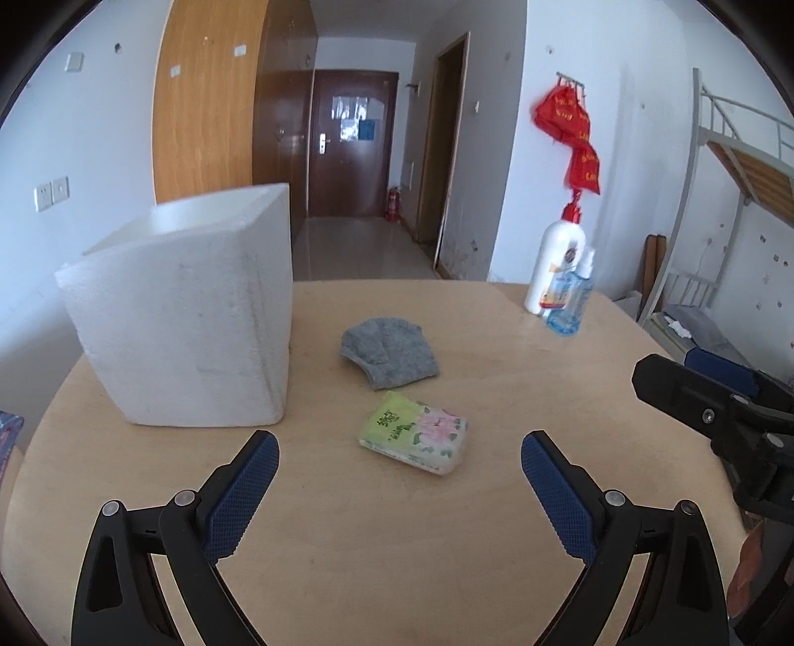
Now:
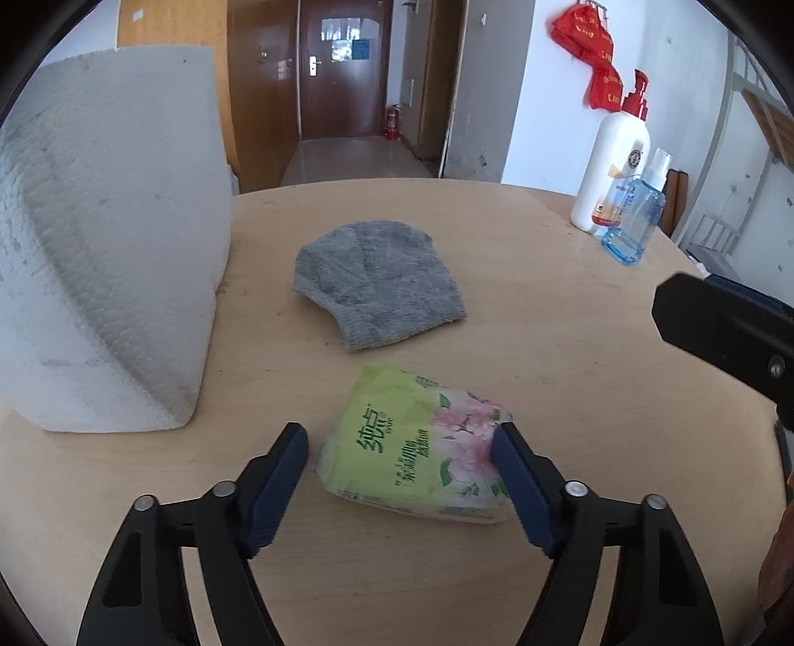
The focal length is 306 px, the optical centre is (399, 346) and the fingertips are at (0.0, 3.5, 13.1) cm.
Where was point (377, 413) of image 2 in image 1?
[391, 413]
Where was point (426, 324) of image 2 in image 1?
[416, 377]
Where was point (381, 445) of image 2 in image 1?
[392, 428]
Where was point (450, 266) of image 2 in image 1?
[431, 344]
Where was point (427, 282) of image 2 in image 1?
[417, 353]
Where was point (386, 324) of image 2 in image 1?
[394, 376]
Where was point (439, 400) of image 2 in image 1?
[424, 410]
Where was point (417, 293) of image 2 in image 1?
[411, 360]
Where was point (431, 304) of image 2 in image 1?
[419, 366]
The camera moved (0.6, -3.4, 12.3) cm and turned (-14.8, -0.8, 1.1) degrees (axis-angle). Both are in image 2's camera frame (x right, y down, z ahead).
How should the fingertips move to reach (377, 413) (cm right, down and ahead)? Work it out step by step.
Same point in image 1: (391, 413)
Lens distortion: small
Without the rotation = (391, 413) rotated by (14.8, 0.8, -1.1) degrees = (396, 333)
Shift in y = 333 - 413 = -80 px
Pixels from centre = 333 - 346 = -13 px
Depth = (focal length · move down - pixels from centre · move ahead) / shift = (306 · (-3.4) - (-13) · 12.3) / (-80) = (-1040.4 - (-159.9)) / (-80) = -880.5 / (-80) = 11.0 cm
Right of the camera = (x - centre x) · depth / focal length = (377 - 399) · 11.0 / 306 = -0.8 cm
Down from the camera = (y - centre y) · depth / focal length = (413 - 346) · 11.0 / 306 = 2.4 cm
From the fingertips = (right, down, depth) - fingertips = (-0.8, 2.4, 11.0) - (0.0, 3.5, 13.1) = (-0.8, -1.1, -2.1) cm
Between the fingers? maybe
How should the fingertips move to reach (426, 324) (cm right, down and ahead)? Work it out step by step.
Same point in image 1: (416, 377)
Lens distortion: small
Without the rotation = (416, 377) rotated by (14.8, 0.8, -1.1) degrees = (420, 297)
Shift in y = 297 - 324 = -27 px
Pixels from centre = 297 - 346 = -49 px
Depth = (focal length · move down - pixels from centre · move ahead) / shift = (306 · (-3.4) - (-49) · 12.3) / (-27) = (-1040.4 - (-602.7)) / (-27) = -437.7 / (-27) = 16.2 cm
Right of the camera = (x - centre x) · depth / focal length = (426 - 399) · 16.2 / 306 = 1.4 cm
Down from the camera = (y - centre y) · depth / focal length = (324 - 346) · 16.2 / 306 = -1.2 cm
From the fingertips = (right, down, depth) - fingertips = (1.4, -1.2, 16.2) - (0.0, 3.5, 13.1) = (1.4, -4.7, 3.1) cm
Between the fingers? no
